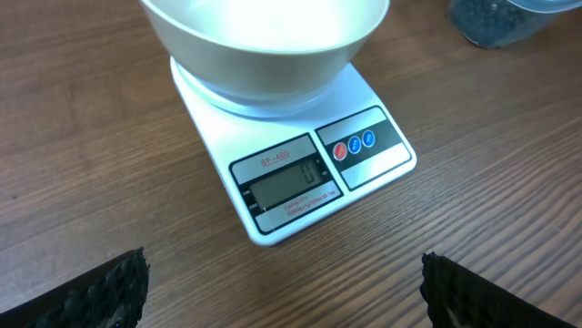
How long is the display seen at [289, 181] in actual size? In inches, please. 2.0 inches.
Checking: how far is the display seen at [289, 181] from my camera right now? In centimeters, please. 21.3 centimeters.
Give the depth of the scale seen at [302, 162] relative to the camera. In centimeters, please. 22.1 centimeters.
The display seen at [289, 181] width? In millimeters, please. 19 millimeters.
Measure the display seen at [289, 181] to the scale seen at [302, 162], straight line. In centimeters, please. 1.8 centimeters.
